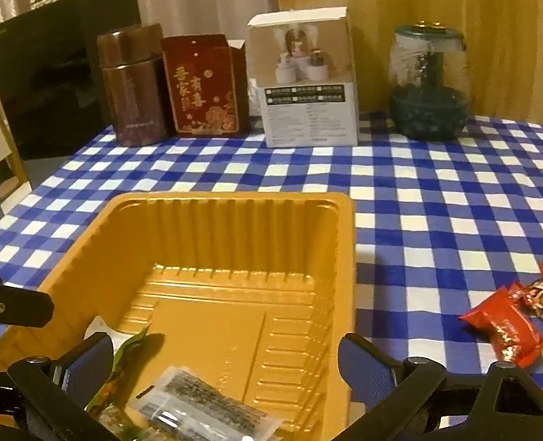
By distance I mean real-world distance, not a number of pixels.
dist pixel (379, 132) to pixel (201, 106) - 27.6 centimetres
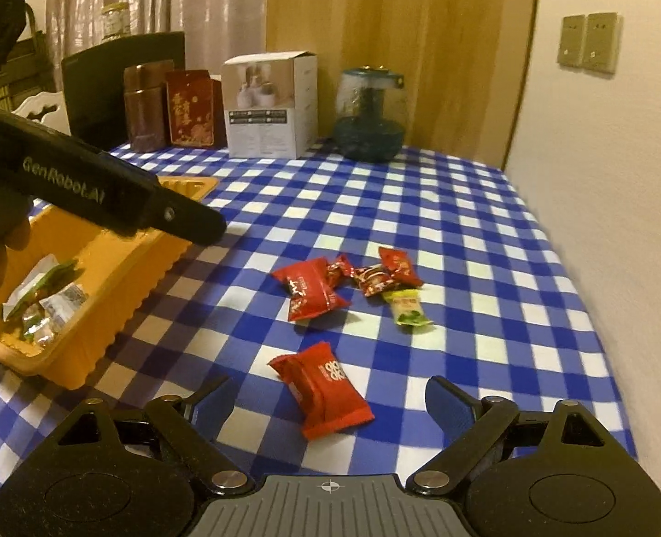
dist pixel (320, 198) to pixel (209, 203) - 15.0 centimetres
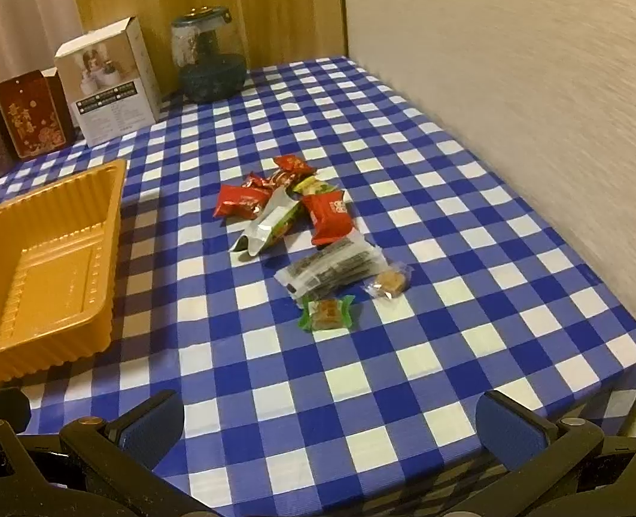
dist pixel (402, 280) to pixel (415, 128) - 30.3 centimetres
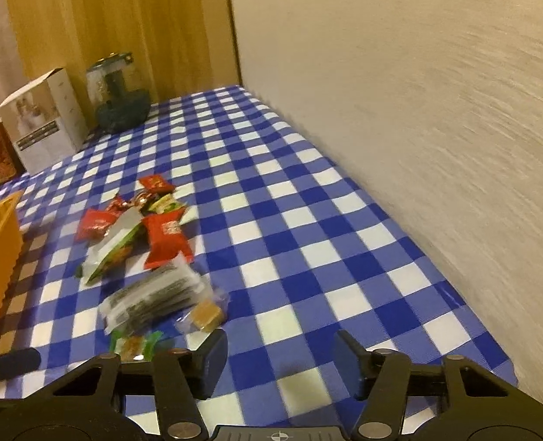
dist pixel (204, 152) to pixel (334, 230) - 25.9 centimetres
